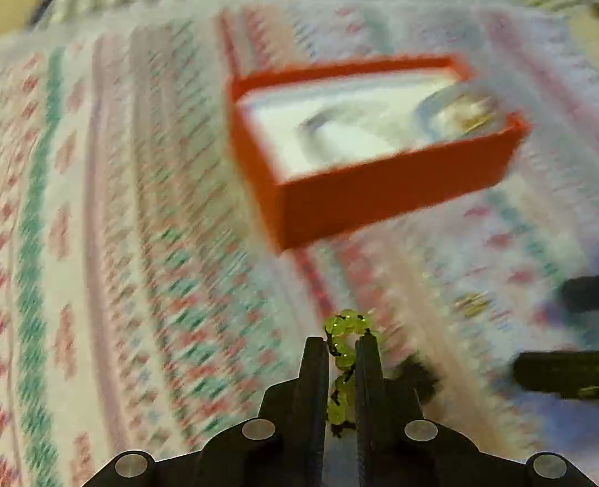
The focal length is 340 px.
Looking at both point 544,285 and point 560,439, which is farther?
point 544,285

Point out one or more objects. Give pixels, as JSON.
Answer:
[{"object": "green bead bracelet", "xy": [342, 363]}]

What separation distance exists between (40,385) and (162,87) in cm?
24.2

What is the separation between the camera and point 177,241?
22.0 centimetres

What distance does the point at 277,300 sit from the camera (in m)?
0.205

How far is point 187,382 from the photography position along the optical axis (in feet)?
0.575

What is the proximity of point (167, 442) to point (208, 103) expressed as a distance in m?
0.238

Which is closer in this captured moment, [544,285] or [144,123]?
[544,285]

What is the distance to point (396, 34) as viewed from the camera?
0.354 m

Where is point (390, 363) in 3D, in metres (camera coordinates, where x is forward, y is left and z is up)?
(0.187, -0.044, -0.060)

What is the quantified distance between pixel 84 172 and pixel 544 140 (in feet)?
1.225

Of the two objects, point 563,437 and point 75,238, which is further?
point 75,238

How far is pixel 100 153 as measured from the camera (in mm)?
256

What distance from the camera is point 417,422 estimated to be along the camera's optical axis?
0.075 metres

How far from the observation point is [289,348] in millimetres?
190

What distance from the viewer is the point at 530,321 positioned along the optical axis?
0.661ft

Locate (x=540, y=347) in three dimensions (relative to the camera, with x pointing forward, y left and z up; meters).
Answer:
(0.192, -0.136, -0.061)

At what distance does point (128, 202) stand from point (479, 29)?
1.331ft
